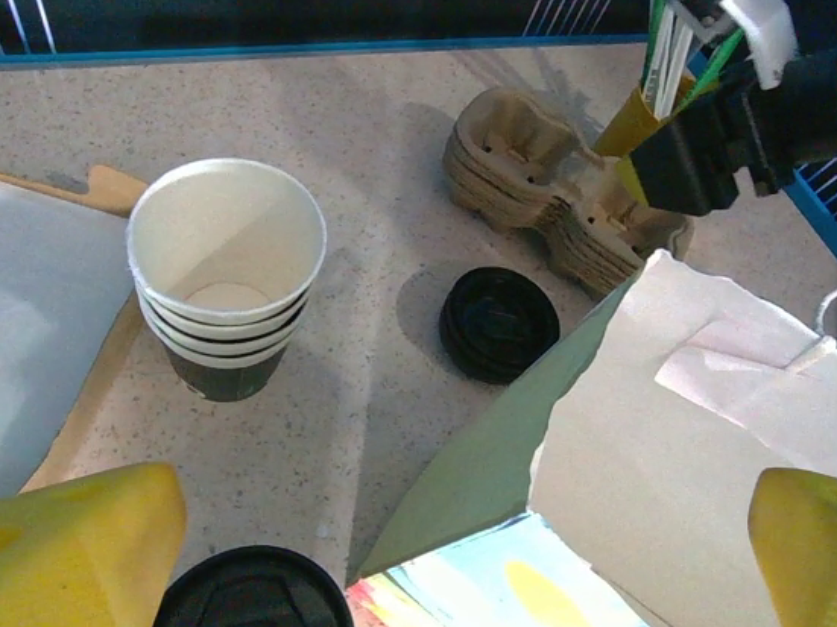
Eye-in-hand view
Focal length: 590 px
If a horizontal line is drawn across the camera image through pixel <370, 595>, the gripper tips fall above it.
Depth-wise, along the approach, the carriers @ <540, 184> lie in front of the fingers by 414 mm.
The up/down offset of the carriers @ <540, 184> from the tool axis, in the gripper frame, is 81 mm down.
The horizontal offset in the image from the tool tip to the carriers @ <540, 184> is 62 mm to the right.
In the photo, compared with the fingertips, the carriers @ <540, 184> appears higher.
